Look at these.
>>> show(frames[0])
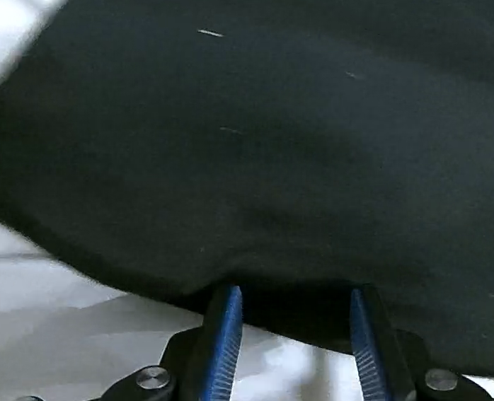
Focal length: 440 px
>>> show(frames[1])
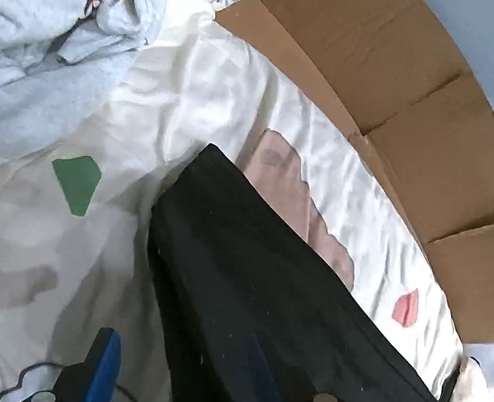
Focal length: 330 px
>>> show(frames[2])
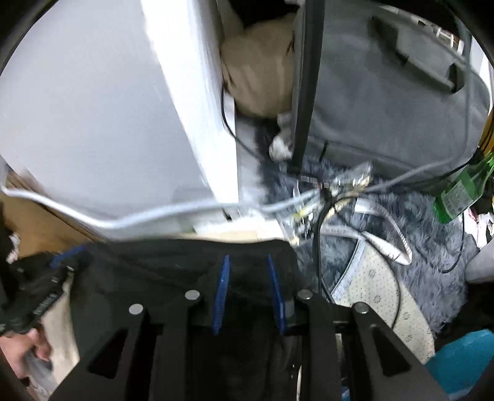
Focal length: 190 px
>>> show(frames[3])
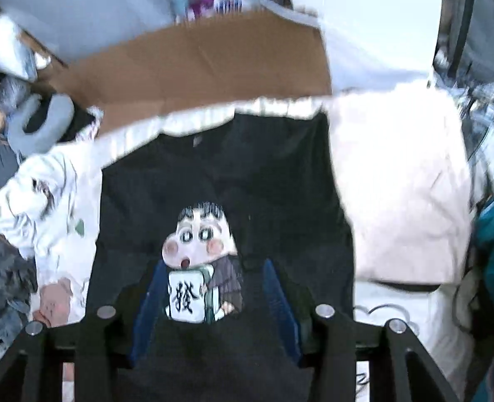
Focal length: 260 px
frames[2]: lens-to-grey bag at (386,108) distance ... 18.8 centimetres
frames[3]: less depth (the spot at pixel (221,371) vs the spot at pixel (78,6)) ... The spot at pixel (221,371)
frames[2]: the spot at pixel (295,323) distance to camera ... 6.5 centimetres
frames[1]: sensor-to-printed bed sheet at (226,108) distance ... 35.1 centimetres
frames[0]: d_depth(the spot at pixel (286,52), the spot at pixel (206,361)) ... 6.2 centimetres
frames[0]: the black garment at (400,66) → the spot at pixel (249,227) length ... 8.4 centimetres
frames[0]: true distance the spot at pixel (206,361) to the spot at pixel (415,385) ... 4.2 centimetres
